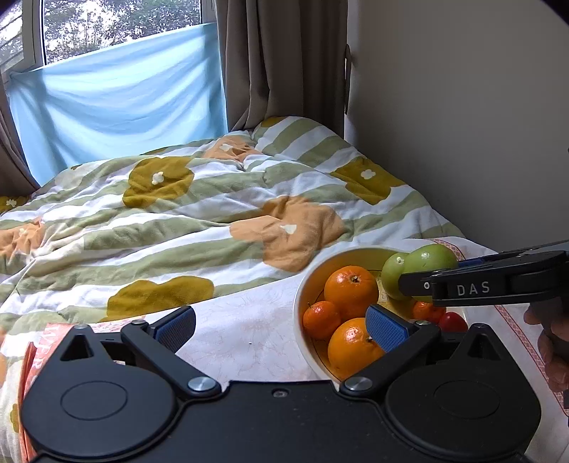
Input: the depth at the blue cloth at (117,95)? No need to be exact.
Output: Depth: 97 cm.
Input: nearer the camera? the small mandarin at (320,318) or the spot at (405,245)
Output: The small mandarin at (320,318) is closer.
Input: Where along the depth axis is the cream bowl at (302,295), counting from the camera? No need to be exact.
Output: 27 cm.
Input: farther from camera: the red fruit at (452,322) or the wall at (462,142)?
Output: That's the wall.
Input: Estimate the camera's range to the orange at (351,347). No need to be exact.
Output: Somewhere near 21 cm.
Input: How far off is the spot at (357,101) from whoever took this picture? No need to be exact.
Output: Roughly 114 cm from the viewpoint.
